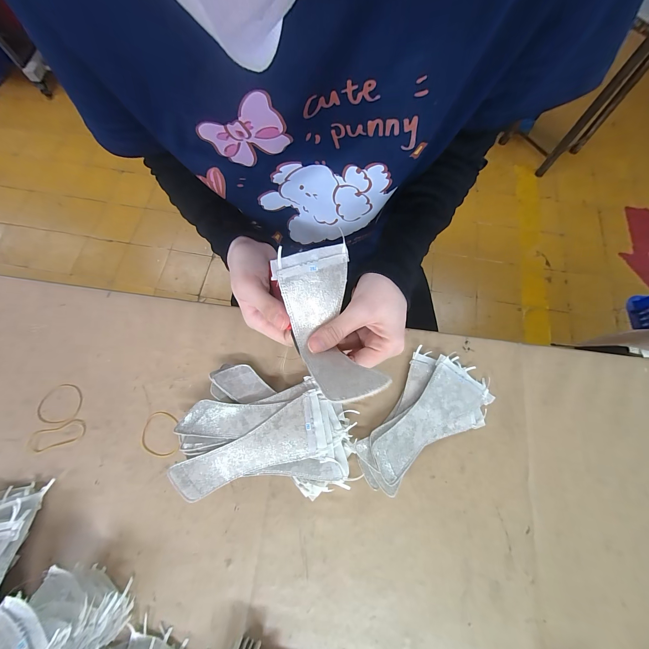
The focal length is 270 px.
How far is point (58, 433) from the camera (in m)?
0.321
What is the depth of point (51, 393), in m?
0.331
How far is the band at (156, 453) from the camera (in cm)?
32.2
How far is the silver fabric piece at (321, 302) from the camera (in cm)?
22.1
